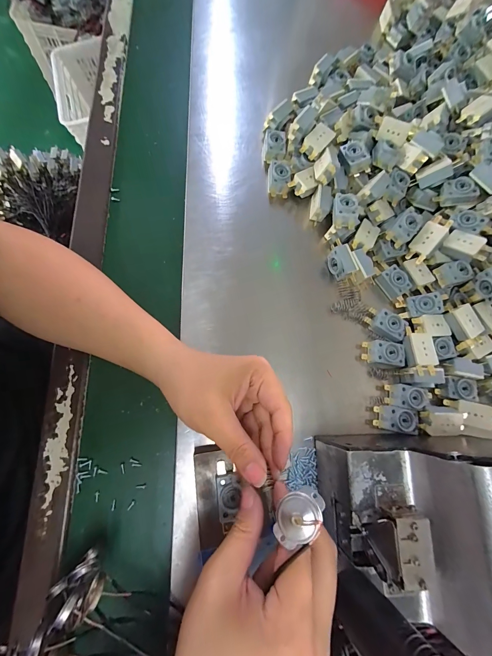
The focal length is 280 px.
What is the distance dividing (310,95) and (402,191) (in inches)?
7.57

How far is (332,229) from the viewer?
0.354 meters

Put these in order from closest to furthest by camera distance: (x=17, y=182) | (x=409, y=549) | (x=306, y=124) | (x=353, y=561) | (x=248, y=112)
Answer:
(x=409, y=549), (x=353, y=561), (x=306, y=124), (x=248, y=112), (x=17, y=182)

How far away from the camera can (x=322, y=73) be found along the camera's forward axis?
1.410ft

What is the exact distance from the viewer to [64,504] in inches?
11.21

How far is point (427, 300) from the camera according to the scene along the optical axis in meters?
0.347

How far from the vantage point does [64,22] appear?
40.50 inches

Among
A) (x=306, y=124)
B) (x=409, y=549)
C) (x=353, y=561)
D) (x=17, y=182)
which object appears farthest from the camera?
(x=17, y=182)

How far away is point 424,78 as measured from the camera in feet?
1.417

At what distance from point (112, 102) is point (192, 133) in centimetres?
13.4

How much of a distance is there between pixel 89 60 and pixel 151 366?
147.9 cm

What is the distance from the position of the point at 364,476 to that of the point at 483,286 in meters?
0.270

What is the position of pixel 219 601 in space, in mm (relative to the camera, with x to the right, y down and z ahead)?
(-16, 162, 168)

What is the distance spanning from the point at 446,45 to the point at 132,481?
77.8 centimetres

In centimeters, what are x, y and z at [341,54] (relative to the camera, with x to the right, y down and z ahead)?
(14.8, -42.5, 44.1)

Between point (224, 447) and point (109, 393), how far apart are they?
0.172 meters

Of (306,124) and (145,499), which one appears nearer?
(145,499)

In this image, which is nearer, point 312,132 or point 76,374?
point 76,374

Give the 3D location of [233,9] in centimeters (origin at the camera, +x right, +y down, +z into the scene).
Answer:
(-2.2, -54.7, 48.7)

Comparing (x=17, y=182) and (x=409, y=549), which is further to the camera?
(x=17, y=182)

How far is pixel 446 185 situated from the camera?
0.358m

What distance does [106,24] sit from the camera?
47.3 centimetres

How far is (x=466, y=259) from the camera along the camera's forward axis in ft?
1.132
